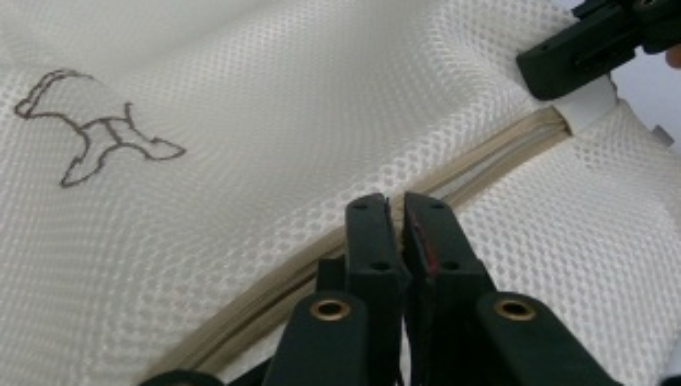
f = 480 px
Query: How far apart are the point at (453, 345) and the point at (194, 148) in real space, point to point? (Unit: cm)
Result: I'd say 16.8 centimetres.
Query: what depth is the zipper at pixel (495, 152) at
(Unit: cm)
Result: 17.9 centimetres or so.
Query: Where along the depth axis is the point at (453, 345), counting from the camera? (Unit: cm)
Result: About 7.8 centimetres.
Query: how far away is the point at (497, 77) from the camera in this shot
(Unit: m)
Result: Around 0.194 metres.
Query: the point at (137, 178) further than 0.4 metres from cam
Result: no
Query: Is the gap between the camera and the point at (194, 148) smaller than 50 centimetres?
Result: yes
